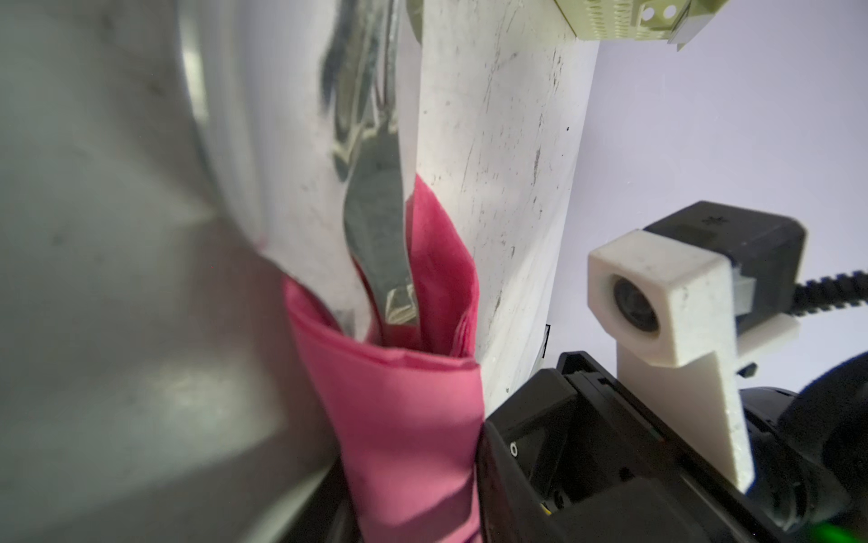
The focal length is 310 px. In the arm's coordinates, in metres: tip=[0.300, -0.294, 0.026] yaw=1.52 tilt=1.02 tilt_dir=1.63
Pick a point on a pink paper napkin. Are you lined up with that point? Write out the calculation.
Pink paper napkin: pixel (411, 485)
Spot straight below the gripper: (423, 444)
Error right in the picture ≈ -0.017 m
Error up in the picture ≈ 0.009 m, after correcting for the viewing angle (in raw pixels, the point is below the landing spot)
Picture right, in the arm's axes = (cos(yaw), sin(yaw)) = (cos(1.52), sin(1.52)) = (0.051, 0.999)
Picture up, in the arm's axes = (-sin(yaw), cos(yaw)) = (-0.999, 0.051)
Move = error right × picture right + error up × picture up = -0.017 × (0.051, 0.999) + 0.009 × (-0.999, 0.051) = (-0.010, -0.017) m
New position = tip + move = (0.300, -0.294) + (-0.010, -0.017) = (0.290, -0.311) m
Distance to move = √((-0.010)² + (-0.017)²) = 0.01972 m
Lined up (within 0.02 m)? 0.01972 < 0.02, so yes
